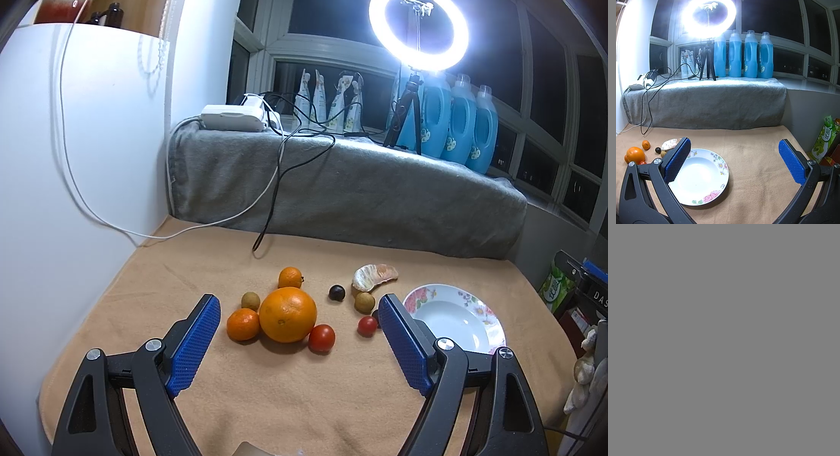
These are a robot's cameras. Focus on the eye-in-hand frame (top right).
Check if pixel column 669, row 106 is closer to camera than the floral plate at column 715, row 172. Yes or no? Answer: No.
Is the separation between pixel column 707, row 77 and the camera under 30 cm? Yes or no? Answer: No.
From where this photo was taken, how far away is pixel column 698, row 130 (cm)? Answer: 43.6
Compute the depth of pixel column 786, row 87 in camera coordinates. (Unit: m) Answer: 0.396
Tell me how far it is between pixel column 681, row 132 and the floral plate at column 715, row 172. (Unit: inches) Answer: 9.8
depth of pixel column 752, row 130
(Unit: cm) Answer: 42.8
